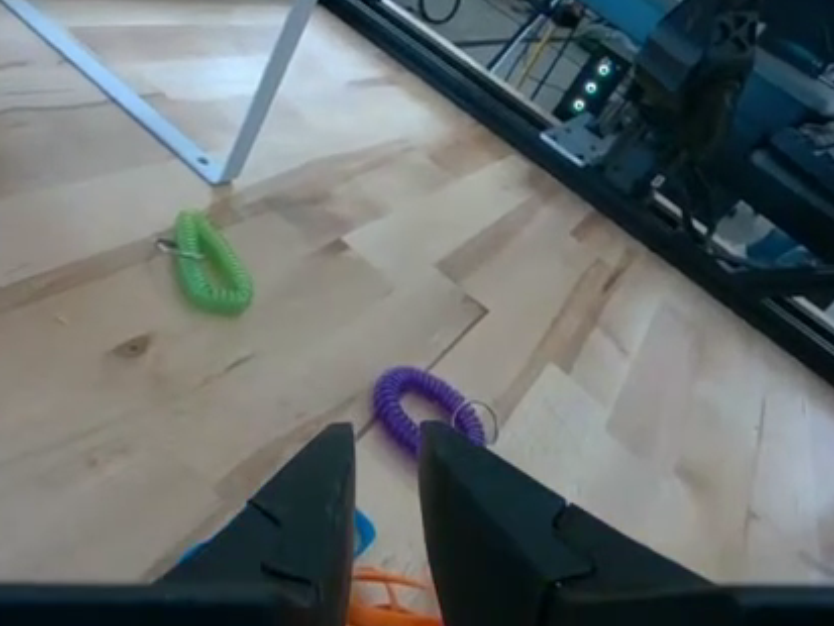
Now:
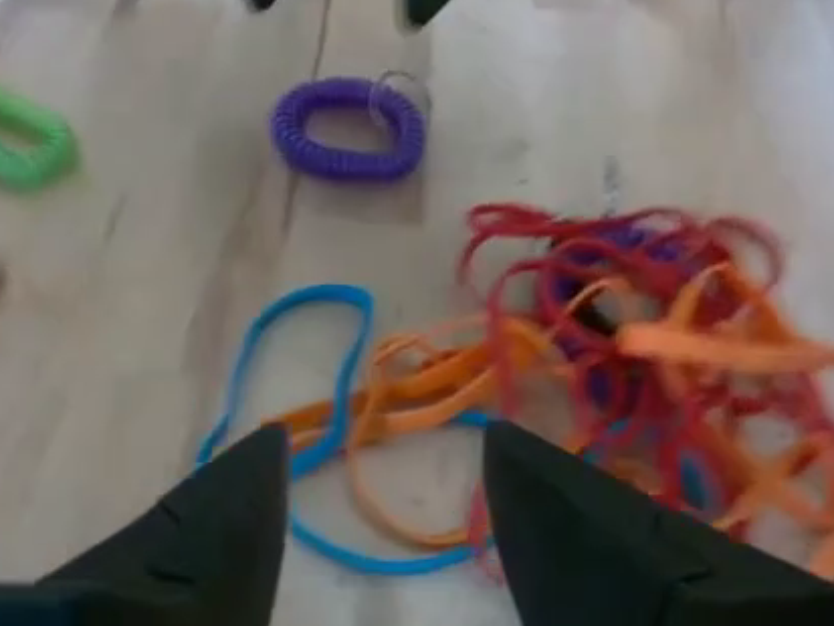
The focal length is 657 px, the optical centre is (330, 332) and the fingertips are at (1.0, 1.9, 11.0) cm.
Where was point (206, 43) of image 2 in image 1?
[369, 305]
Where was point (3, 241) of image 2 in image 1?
[160, 326]
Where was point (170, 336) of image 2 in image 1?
[223, 459]
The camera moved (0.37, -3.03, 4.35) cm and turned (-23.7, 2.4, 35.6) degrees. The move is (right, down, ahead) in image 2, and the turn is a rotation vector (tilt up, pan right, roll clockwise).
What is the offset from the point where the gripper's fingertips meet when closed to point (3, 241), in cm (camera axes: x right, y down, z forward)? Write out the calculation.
Same point in image 1: (160, 326)
Lens distortion: small
With the camera's turn undone = (160, 326) rotated by (23.7, -2.4, -35.6) degrees = (66, 176)
Shift in y = 176 − 241 = -65 px
Pixels from centre = 176 − 332 = -156 px
Depth = (focal length × move down − pixels from centre × move ahead) / shift = (657 × (-3.03) − (-156) × 4.35) / (-65) = (-1990.71 − (-678.6)) / (-65) = -1312.11 / (-65) = 20.2 cm
Right of the camera = (x − centre x) × depth / focal length = (3 − 330) × 20.2 / 657 = -10.1 cm
Down from the camera = (y − centre y) × depth / focal length = (241 − 332) × 20.2 / 657 = -2.8 cm
Offset = (right, down, depth) − fingertips = (-10.1, -2.8, 20.2) − (1.0, 1.9, 11.0) = (-11.1, -4.7, 9.2) cm
Would the fingertips close on that exact spot? no
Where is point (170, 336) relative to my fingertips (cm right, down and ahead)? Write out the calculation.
Same point in image 1: (223, 459)
Lens distortion: small
With the camera's turn undone = (223, 459) rotated by (23.7, -2.4, -35.6) degrees = (209, 248)
Shift in y = 248 − 336 = -88 px
Pixels from centre = 248 − 332 = -84 px
Depth = (focal length × move down − pixels from centre × move ahead) / shift = (657 × (-3.03) − (-84) × 4.35) / (-88) = (-1990.71 − (-365.4)) / (-88) = -1625.31 / (-88) = 18.5 cm
Right of the camera = (x − centre x) × depth / focal length = (170 − 330) × 18.5 / 657 = -4.5 cm
Down from the camera = (y − centre y) × depth / focal length = (336 − 332) × 18.5 / 657 = 0.1 cm
Offset = (right, down, depth) − fingertips = (-4.5, 0.1, 18.5) − (1.0, 1.9, 11.0) = (-5.5, -1.8, 7.5) cm
Would the fingertips close on that exact spot? no
